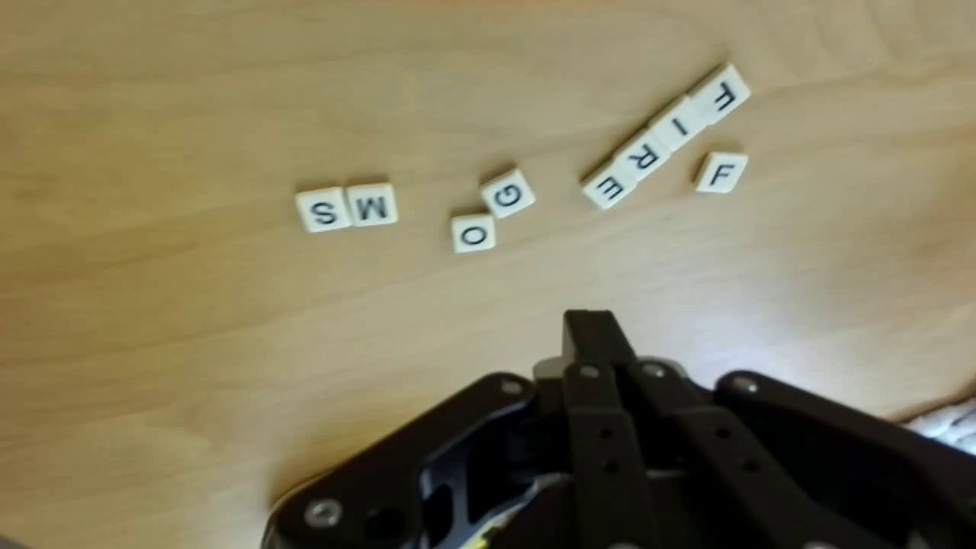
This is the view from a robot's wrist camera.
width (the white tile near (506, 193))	19 mm
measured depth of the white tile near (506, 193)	238 mm
